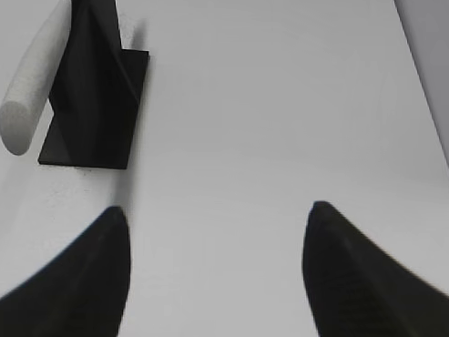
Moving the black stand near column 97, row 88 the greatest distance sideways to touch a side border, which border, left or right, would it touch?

Right.

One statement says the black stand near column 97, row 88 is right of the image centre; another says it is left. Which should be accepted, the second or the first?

The second.

